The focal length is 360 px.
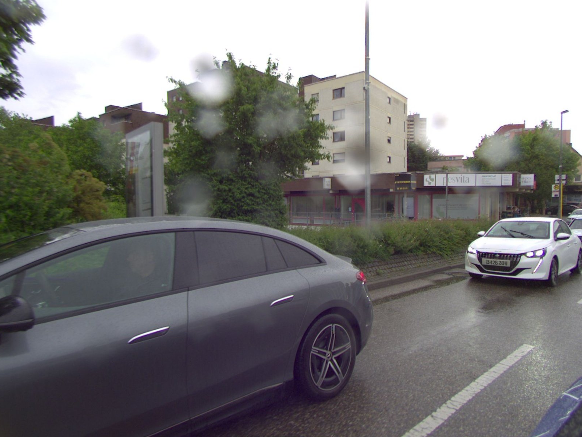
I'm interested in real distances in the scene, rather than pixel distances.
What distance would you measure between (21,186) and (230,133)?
4194mm

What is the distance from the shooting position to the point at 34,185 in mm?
5438

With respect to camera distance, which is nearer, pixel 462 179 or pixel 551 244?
pixel 551 244

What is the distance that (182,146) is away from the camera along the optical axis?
28.5 feet

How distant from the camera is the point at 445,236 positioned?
36.8 ft

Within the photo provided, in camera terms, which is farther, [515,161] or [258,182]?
[515,161]

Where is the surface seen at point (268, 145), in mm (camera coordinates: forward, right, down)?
(9619, -617, -1888)

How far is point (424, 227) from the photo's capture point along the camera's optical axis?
10523 mm

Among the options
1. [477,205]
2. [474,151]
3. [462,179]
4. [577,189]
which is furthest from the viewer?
[577,189]

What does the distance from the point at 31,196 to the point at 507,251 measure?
351 inches

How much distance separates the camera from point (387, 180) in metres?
26.3

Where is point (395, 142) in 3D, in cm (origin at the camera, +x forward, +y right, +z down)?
(5313, 1529, -1070)

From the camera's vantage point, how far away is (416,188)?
85.9 ft

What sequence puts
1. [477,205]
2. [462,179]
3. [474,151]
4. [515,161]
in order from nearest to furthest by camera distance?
[462,179], [477,205], [515,161], [474,151]

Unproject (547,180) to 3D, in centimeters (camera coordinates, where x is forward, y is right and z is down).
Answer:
(4200, 2947, -422)

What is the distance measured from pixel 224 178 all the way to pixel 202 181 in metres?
0.84

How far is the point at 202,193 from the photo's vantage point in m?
8.89

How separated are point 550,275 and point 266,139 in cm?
702

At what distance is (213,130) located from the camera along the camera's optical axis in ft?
26.4

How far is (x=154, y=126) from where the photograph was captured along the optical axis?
18.9 feet

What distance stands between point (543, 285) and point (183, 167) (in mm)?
8063

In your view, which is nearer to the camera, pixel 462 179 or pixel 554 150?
pixel 462 179

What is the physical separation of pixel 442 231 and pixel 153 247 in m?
10.2
